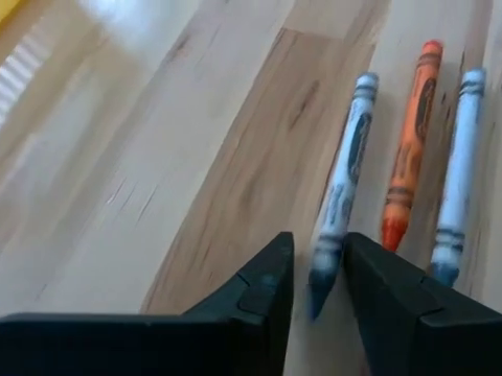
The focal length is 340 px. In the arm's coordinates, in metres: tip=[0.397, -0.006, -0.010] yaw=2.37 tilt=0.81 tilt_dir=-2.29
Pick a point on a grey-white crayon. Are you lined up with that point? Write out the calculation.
Grey-white crayon: pixel (325, 264)
Spot straight below the gripper: (325, 249)
Error right in the image: about 0.000 m
Error up in the image: about -0.006 m
Image right, in the arm's axes = (cos(yaw), sin(yaw)) = (cos(2.37), sin(2.37)) = (-0.717, 0.697)
Image up, in the arm's axes = (-sin(yaw), cos(yaw)) = (-0.697, -0.717)
Move = error right * image right + error up * image up = 0.000 * (-0.717, 0.697) + (-0.006) * (-0.697, -0.717) = (0.004, 0.004) m
Target = tip + move = (0.397, -0.006) + (0.004, 0.004) = (0.401, -0.002) m
Length of the move = sqrt(0.004^2 + 0.004^2) = 0.006 m
Lined up (within 0.02 m)? 0.006 < 0.02, so yes
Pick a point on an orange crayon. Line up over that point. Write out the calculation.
Orange crayon: pixel (418, 110)
Spot straight below the gripper: (325, 249)
Error right in the image: about 0.036 m
Error up in the image: about 0.049 m
Image right, in the arm's axes = (cos(yaw), sin(yaw)) = (cos(2.37), sin(2.37)) = (-0.717, 0.697)
Image up, in the arm's axes = (-sin(yaw), cos(yaw)) = (-0.697, -0.717)
Move = error right * image right + error up * image up = 0.036 * (-0.717, 0.697) + 0.049 * (-0.697, -0.717) = (-0.060, -0.010) m
Target = tip + move = (0.397, -0.006) + (-0.060, -0.010) = (0.337, -0.016) m
Length of the move = sqrt((-0.060)^2 + (-0.010)^2) = 0.061 m
Lined up to begin with (within 0.02 m)? 0.061 >= 0.02, so no
